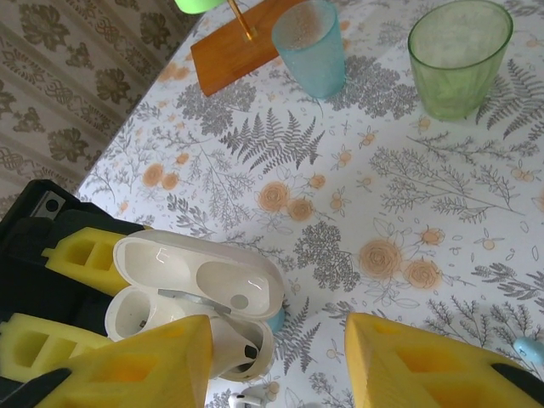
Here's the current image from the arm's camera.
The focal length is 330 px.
### From the camera's view, the space between the green cup at [457, 42] and the blue cup at [307, 37] lies on which side of the green cup at [457, 42], left or right?
left

### If the green cup at [457, 42] were shoved straight toward the blue cup at [307, 37], which way would it slide in the camera's view, right or left?
left

